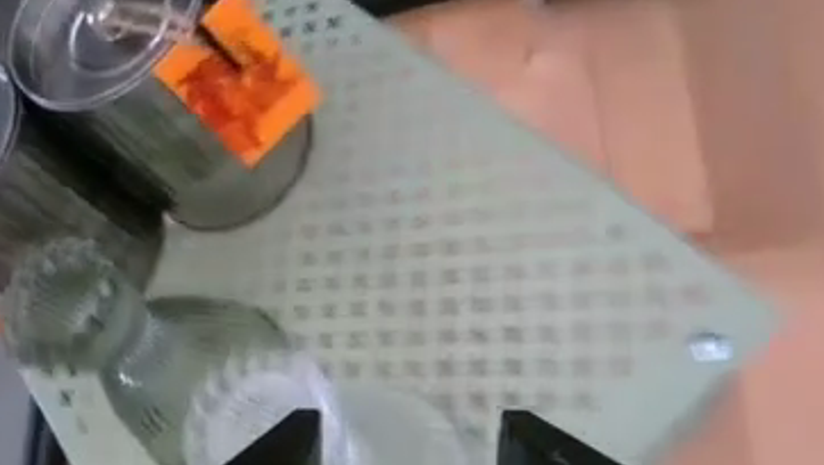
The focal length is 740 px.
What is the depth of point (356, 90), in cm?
30.3
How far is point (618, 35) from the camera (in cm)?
42.1
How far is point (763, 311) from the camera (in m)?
0.218
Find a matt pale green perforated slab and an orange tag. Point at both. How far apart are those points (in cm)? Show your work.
Matt pale green perforated slab: pixel (476, 281), depth ≈ 25.5 cm
Orange tag: pixel (249, 96), depth ≈ 24.0 cm
Offset in the image plane ≈ 9.7 cm
Depth offset = 25.5 − 24.0 = 1.5 cm
Distance = √(offset in the image plane² + depth offset²) = √(9.7² + 1.5²) = 9.8 cm
